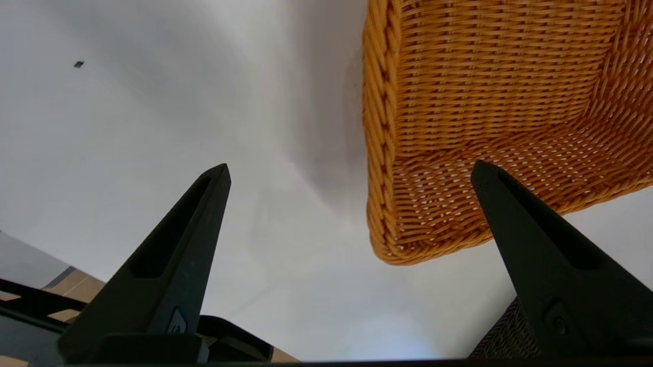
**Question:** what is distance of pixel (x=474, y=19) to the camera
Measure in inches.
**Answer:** 9.2 inches.

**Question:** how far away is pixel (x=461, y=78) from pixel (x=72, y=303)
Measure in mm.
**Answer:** 385 millimeters.

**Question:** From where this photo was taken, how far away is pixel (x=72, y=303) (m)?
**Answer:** 0.293 meters.

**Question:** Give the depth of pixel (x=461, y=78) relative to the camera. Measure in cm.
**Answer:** 25.3 centimeters.

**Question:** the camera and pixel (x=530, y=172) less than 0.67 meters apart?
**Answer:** Yep.

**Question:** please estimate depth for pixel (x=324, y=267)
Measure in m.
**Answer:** 0.333 meters.

